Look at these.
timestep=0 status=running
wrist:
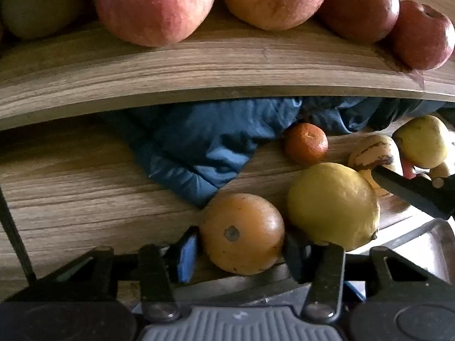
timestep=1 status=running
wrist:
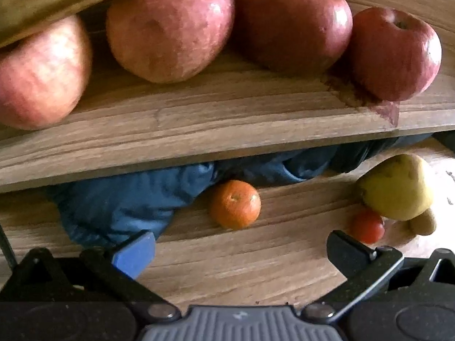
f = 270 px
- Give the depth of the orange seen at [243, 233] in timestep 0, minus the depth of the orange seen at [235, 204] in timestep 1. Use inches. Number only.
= -1.7
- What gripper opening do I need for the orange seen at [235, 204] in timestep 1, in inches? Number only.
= 1.3
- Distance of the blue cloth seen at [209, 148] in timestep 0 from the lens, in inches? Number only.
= 6.3
